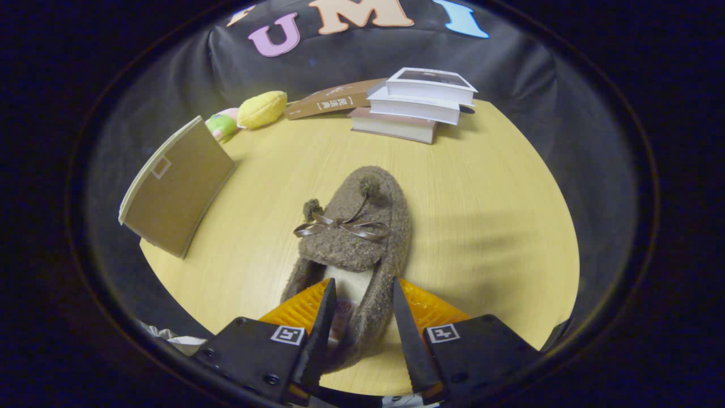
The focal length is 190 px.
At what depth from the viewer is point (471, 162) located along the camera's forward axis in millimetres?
253

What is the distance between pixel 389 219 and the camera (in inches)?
6.45

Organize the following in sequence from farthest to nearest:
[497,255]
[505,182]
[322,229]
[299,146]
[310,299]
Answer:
[299,146] > [505,182] > [497,255] > [322,229] > [310,299]

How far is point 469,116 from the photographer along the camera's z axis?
0.340 m

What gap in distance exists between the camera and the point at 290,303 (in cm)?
10.1

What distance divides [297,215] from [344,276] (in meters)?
0.122

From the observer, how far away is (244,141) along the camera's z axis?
423mm

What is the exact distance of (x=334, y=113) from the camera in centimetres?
41.1

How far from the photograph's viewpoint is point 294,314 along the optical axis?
88 mm

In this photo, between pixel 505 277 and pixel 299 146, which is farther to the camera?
pixel 299 146

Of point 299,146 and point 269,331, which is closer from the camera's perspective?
point 269,331

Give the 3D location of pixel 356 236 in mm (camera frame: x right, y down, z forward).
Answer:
(-8, 22, 139)

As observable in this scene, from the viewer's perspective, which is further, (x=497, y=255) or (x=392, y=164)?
(x=392, y=164)

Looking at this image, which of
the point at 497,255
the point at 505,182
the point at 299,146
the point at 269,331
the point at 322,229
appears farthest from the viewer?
the point at 299,146

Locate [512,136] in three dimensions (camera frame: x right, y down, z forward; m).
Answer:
(0.330, -0.194, 0.288)

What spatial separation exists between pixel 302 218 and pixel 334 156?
13.8cm

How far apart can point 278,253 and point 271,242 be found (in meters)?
0.022

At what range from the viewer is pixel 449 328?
6.3 centimetres

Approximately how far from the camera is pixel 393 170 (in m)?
0.264

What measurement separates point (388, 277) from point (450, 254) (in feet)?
0.279

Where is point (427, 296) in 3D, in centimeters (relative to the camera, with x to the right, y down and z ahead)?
(4.1, 6.7, 11.0)

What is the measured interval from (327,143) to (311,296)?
308 millimetres

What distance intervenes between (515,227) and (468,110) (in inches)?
14.89
